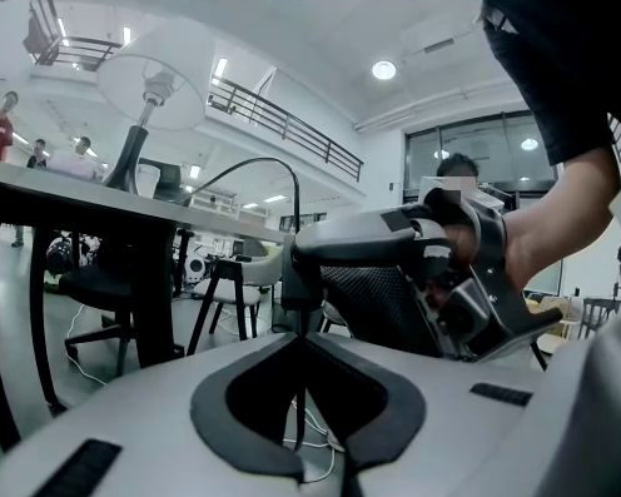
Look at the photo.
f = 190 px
Measured from the camera, the closer of the spot at pixel 328,189 and the spot at pixel 169,109 is the spot at pixel 169,109.
The z-distance from the camera to the spot at pixel 195,268 is 2.2 m.
In the real scene, the spot at pixel 184,100 and the spot at pixel 321,149 are separated by 4.4 m, point to point.
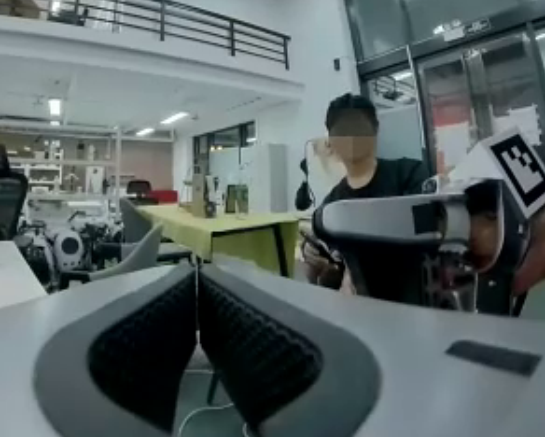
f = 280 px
Measured from the camera, the closer of the spot at pixel 355,68 and the spot at pixel 161,182 is the spot at pixel 355,68.
The z-distance from the camera to the spot at pixel 389,86 is 3.9 m.
In the real scene, the spot at pixel 122,58 and the spot at pixel 140,83 are separated by 0.6 m, point to point.
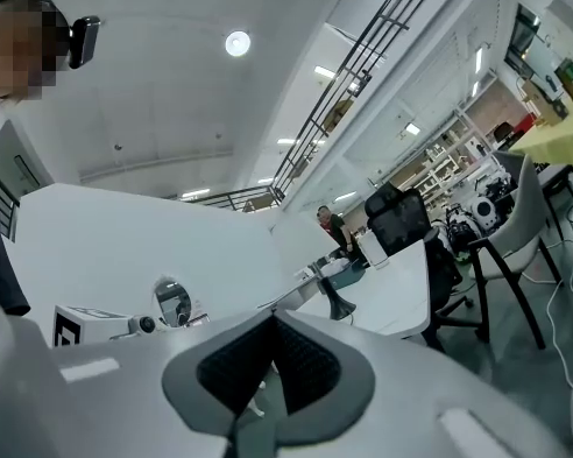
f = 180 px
Measured from the camera, the closer of the spot at pixel 424,307 and the spot at pixel 403,273 is the spot at pixel 424,307.
The z-distance from the camera to the spot at pixel 233,208 is 4.7 m.
In the real scene, the spot at pixel 136,115 and the spot at pixel 331,183 are separated by 5.3 m, point to point.
